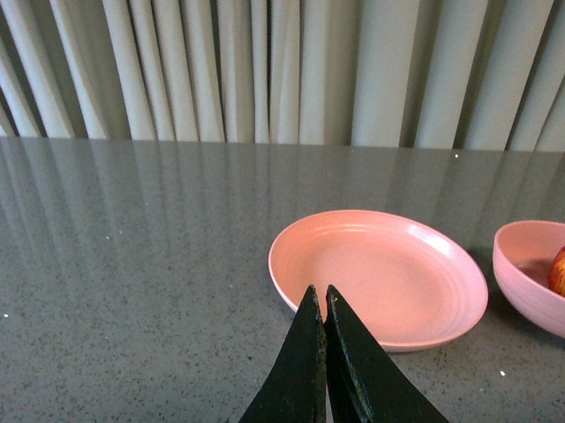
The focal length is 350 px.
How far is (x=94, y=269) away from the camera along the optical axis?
1.142 ft

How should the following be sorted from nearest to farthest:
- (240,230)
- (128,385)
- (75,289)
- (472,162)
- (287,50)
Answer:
(128,385) < (75,289) < (240,230) < (287,50) < (472,162)

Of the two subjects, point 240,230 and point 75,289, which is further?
point 240,230

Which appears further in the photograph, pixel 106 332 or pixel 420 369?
pixel 106 332

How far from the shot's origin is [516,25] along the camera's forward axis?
576 mm

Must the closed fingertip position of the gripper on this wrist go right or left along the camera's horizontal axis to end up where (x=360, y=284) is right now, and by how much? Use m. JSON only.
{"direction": "right", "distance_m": 0.065}

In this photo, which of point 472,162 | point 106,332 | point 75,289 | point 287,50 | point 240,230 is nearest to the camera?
point 106,332

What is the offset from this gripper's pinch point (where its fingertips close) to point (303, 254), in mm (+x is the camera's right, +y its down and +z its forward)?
(13, 18, 263)

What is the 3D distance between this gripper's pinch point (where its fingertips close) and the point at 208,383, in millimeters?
180

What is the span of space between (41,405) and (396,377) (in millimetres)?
257

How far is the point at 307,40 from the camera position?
59.1cm

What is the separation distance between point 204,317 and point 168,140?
0.499m

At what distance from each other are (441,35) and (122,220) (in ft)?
1.943

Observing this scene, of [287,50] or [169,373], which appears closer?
[169,373]

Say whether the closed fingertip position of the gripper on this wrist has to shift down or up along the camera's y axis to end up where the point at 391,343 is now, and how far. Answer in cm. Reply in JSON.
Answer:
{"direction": "down", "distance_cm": 6.6}

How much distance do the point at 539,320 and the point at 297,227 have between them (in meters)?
0.223

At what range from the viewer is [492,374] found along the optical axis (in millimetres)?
255

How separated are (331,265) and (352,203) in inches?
6.26

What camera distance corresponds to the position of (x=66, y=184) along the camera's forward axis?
51.8 centimetres

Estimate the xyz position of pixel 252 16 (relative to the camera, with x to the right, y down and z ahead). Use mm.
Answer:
(-50, -331, 578)

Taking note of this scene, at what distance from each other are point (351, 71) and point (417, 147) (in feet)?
0.680

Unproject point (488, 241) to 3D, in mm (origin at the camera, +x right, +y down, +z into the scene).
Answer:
(243, 29, 413)

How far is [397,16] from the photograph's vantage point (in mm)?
570

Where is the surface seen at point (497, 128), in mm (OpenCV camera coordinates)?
(413, -170, 669)

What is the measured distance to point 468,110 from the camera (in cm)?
68.3

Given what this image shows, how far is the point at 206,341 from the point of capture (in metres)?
0.274

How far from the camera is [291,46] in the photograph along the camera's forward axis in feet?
1.952
